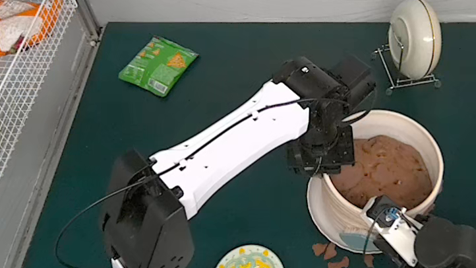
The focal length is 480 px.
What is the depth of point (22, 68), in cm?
66.6
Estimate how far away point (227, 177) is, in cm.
52.0
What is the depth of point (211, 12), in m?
1.236
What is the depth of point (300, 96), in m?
0.565
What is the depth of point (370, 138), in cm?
90.7
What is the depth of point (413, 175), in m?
0.851
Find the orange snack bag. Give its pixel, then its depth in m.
(5, 27), 0.726 m
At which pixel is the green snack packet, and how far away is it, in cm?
(157, 67), 111.4 cm
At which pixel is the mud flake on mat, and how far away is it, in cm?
(330, 250), 85.9 cm
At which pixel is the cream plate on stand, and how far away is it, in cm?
(415, 34), 99.0 cm
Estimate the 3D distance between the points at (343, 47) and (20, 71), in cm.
69.9
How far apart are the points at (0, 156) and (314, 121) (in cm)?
41.0
